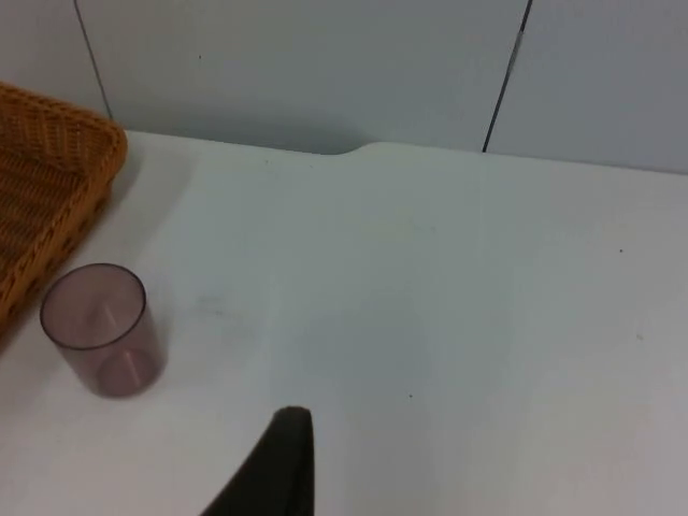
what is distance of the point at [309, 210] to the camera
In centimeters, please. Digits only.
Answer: 63.8
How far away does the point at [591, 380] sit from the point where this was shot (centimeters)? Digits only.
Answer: 54.1
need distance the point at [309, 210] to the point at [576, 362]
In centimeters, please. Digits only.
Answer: 28.0
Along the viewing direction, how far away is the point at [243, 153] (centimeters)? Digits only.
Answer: 68.2
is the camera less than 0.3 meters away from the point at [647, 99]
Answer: no
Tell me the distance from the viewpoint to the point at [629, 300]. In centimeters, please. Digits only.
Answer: 59.3
